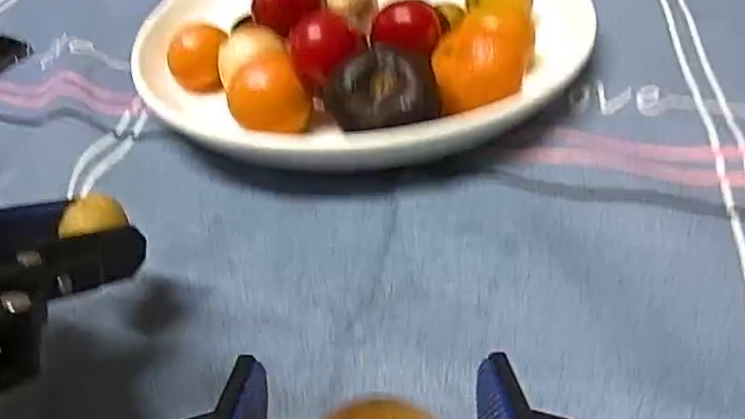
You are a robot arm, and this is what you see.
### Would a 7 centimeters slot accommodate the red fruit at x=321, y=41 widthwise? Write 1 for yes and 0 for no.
1

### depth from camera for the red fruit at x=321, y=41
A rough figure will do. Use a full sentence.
The distance between the lens and the red fruit at x=321, y=41 is 24 centimeters.

